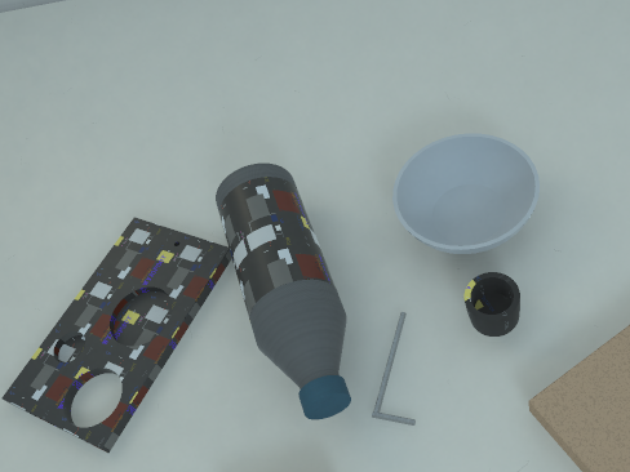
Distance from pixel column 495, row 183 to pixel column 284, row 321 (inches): 7.7
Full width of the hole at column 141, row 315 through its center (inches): 2.0
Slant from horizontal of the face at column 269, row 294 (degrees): 18
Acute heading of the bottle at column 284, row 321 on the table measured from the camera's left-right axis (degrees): 73
